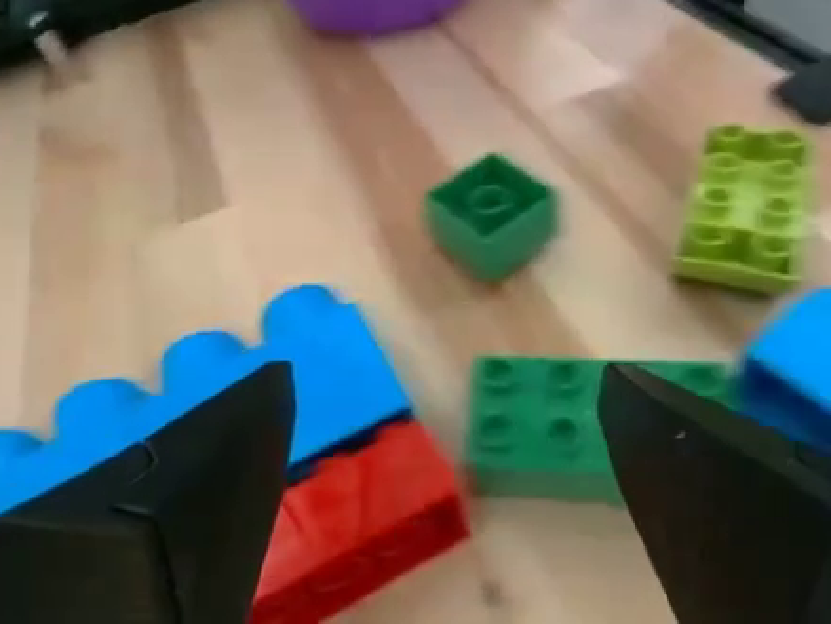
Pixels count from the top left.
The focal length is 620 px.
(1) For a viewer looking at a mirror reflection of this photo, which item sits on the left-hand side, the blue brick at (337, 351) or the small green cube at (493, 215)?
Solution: the small green cube
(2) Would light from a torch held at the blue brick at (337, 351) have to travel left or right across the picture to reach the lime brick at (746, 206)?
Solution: right
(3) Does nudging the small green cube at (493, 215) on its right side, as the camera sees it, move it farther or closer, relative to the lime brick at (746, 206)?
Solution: farther
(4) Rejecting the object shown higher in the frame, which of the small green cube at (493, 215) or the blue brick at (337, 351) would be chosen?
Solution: the blue brick
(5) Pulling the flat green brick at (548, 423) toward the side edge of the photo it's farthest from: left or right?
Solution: left
